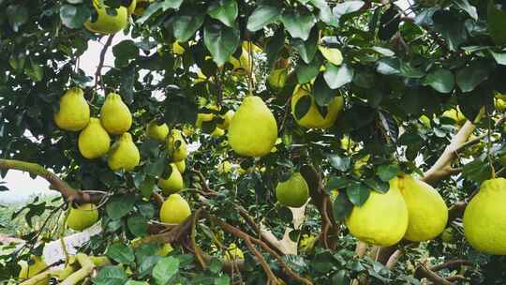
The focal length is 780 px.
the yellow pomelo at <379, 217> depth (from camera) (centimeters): 184
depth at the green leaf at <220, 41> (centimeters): 169
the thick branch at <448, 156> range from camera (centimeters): 317
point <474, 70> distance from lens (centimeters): 172
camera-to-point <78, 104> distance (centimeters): 264
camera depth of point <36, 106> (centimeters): 258
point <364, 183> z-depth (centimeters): 188
